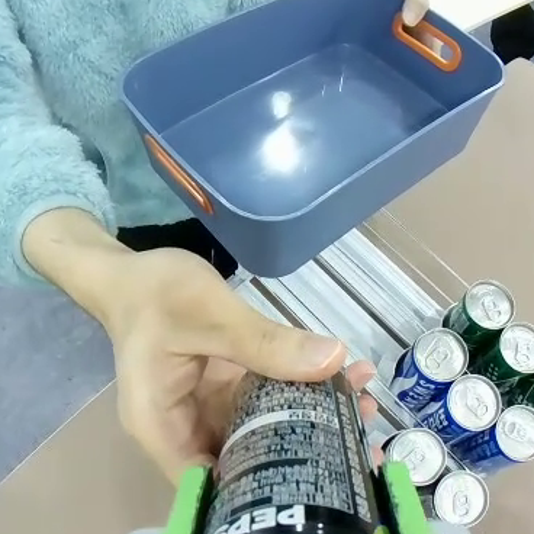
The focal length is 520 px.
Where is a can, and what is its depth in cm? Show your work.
Pixel: (289, 475)
Edge pixels: (204, 520), (379, 514)
Size in pixels = sqrt((379 - 204)^2 + (520 - 514)^2) = 175 px
Real size: about 4.1 cm
Depth = focal length * real size / size in pixels = 520 * 4.1 / 175 = 12.2 cm
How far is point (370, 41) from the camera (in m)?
0.474
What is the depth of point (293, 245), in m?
0.367
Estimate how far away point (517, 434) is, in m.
0.435
